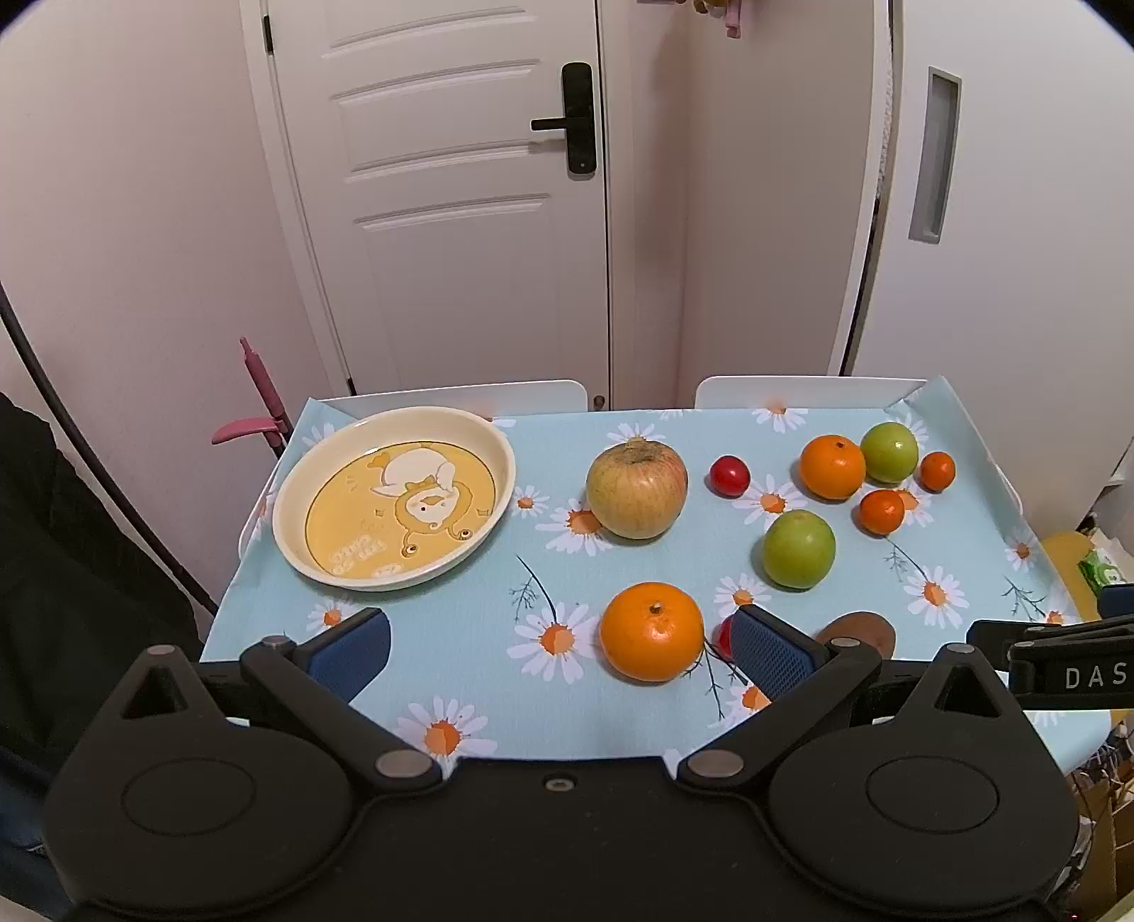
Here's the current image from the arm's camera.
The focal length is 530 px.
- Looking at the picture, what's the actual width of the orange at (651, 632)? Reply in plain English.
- It's about 61 millimeters across.
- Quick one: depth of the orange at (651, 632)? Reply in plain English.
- Somewhere near 289 millimeters.
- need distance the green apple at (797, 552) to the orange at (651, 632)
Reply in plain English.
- Roughly 122 millimeters.
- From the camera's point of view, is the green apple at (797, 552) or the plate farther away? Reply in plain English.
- The more distant is the plate.
